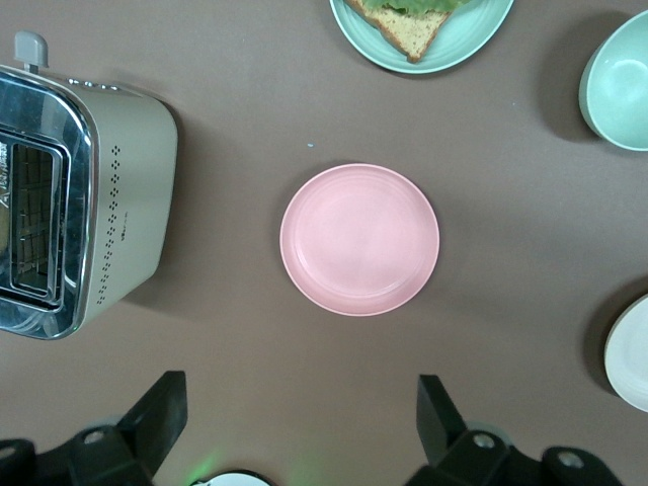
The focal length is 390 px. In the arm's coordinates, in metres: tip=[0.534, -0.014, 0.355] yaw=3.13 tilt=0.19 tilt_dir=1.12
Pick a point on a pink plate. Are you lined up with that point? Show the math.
Pink plate: at (358, 237)
Going straight down, the gripper lands at: (341, 224)
Offset right in the image ≈ 0.023 m
Offset up in the image ≈ -0.018 m
Image right, in the arm's axes = (cos(yaw), sin(yaw)) = (cos(3.13), sin(3.13)) = (-1.000, 0.012)
Image up, in the arm's axes = (-sin(yaw), cos(yaw)) = (-0.012, -1.000)
Move = offset right × image right + offset up × image up = 0.023 × (-1.000, 0.012) + (-0.018) × (-0.012, -1.000) = (-0.023, 0.018) m
Goal = tip + move = (0.534, -0.014) + (-0.023, 0.018) = (0.511, 0.004) m
Distance to move = √((-0.023)² + 0.018²) = 0.029 m
Lined up (within 0.02 m)? 0.029 ≥ 0.02, so no
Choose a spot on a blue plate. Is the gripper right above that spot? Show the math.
Blue plate: at (476, 20)
Going straight down, the gripper lands at: (341, 224)
Offset right in the image ≈ 0.148 m
Offset up in the image ≈ 0.228 m
Image right, in the arm's axes = (cos(yaw), sin(yaw)) = (cos(3.13), sin(3.13)) = (-1.000, 0.012)
Image up, in the arm's axes = (-sin(yaw), cos(yaw)) = (-0.012, -1.000)
Move = offset right × image right + offset up × image up = 0.148 × (-1.000, 0.012) + 0.228 × (-0.012, -1.000) = (-0.151, -0.226) m
Goal = tip + move = (0.534, -0.014) + (-0.151, -0.226) = (0.383, -0.240) m
Distance to move = √((-0.151)² + (-0.226)²) = 0.272 m
Lined up (within 0.02 m)? 0.272 ≥ 0.02, so no
